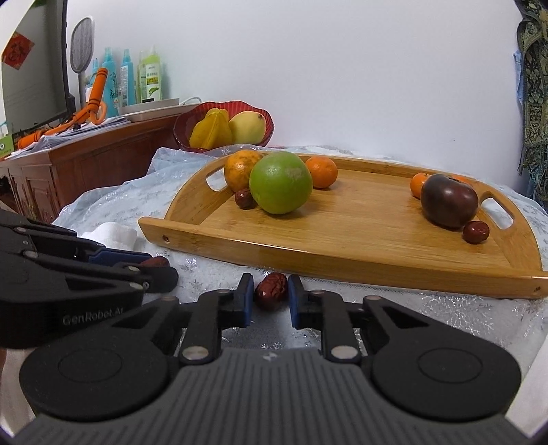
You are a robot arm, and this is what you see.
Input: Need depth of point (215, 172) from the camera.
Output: 29.8 cm.
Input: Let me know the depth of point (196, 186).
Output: The camera is 25.6 cm from point (196, 186).
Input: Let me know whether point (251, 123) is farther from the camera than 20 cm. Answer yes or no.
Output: Yes.
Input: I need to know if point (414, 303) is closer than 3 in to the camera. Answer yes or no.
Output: No.
